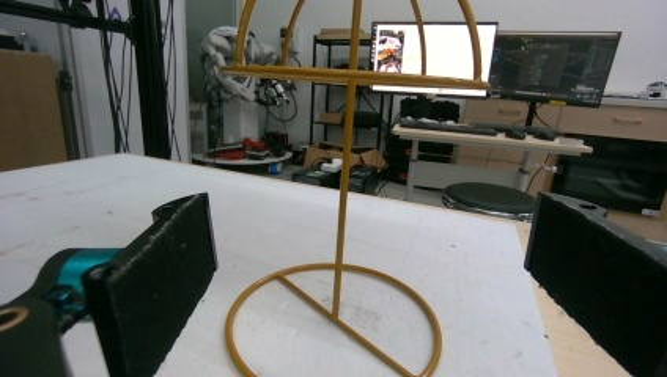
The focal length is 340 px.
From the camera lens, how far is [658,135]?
2.017 m

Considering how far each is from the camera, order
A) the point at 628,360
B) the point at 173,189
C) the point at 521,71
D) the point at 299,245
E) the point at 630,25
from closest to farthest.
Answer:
the point at 628,360, the point at 299,245, the point at 173,189, the point at 521,71, the point at 630,25

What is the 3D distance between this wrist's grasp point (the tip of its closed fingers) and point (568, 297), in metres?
0.060

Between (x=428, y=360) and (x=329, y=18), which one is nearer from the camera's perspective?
(x=428, y=360)

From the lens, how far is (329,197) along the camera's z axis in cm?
55.2

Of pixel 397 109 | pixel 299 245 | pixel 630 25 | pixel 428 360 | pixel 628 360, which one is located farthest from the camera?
pixel 397 109

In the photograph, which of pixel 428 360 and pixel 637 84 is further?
pixel 637 84

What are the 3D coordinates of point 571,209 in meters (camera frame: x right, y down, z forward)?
(0.057, 0.005, 0.081)

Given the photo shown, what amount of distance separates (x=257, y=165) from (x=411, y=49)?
1856mm

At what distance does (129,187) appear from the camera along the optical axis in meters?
0.537

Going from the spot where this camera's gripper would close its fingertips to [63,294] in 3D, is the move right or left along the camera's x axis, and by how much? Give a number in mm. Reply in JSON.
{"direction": "left", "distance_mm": 57}

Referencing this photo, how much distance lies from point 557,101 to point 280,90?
226.8 cm

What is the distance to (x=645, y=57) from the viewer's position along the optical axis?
2.354 m

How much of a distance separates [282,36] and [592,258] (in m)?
3.834

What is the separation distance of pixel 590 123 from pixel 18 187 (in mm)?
2677

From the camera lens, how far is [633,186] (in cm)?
211.7

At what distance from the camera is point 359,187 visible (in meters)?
1.902

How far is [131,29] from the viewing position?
4.340ft

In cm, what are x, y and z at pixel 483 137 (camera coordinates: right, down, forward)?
(63.2, -21.3, 143.0)

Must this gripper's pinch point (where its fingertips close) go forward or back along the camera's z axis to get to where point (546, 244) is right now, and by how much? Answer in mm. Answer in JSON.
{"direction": "back", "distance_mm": 24}

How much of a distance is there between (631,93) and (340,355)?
10.255 feet

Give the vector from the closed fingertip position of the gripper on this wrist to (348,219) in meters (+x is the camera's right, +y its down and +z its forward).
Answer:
(0.012, 0.036, 0.353)

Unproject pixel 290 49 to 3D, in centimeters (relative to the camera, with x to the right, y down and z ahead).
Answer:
(-43.8, -142.3, 349.7)

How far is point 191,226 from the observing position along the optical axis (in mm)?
81

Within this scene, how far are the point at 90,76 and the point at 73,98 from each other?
147mm

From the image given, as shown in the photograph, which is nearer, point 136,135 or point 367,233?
point 367,233

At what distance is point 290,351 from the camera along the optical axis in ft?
0.753
